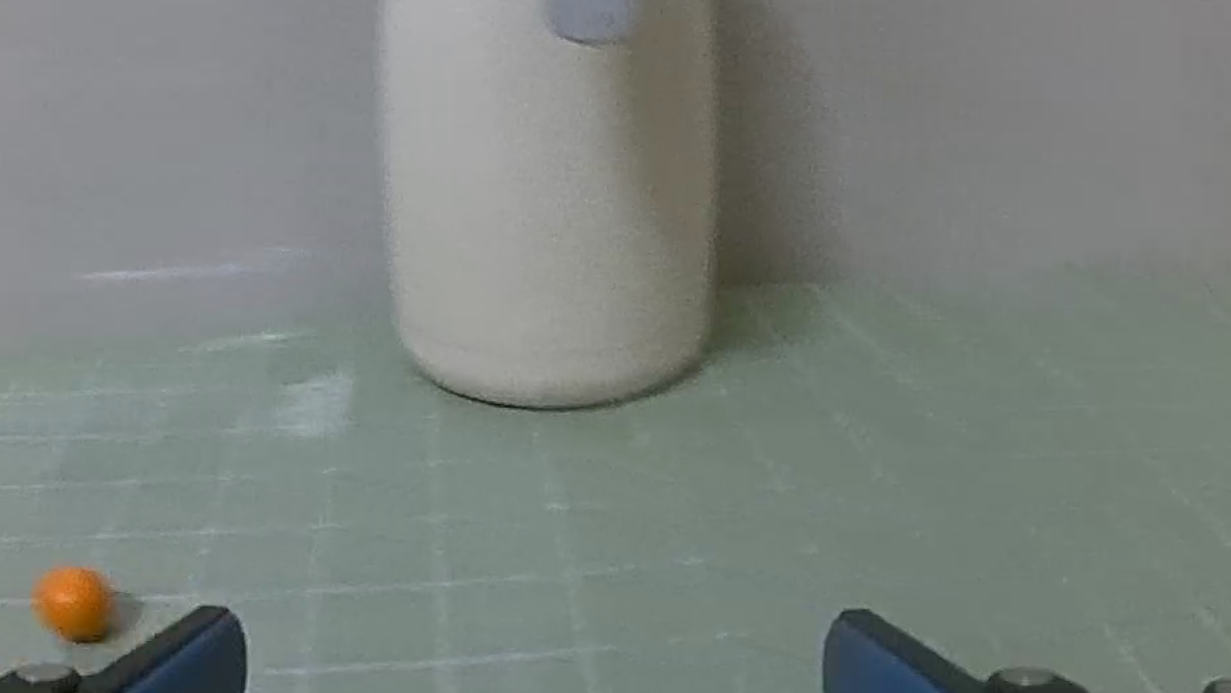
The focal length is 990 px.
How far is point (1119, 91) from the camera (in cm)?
46.2
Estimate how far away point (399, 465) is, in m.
0.334
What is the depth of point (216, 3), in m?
0.416
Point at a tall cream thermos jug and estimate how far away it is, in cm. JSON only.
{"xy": [588, 193], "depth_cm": 33.0}
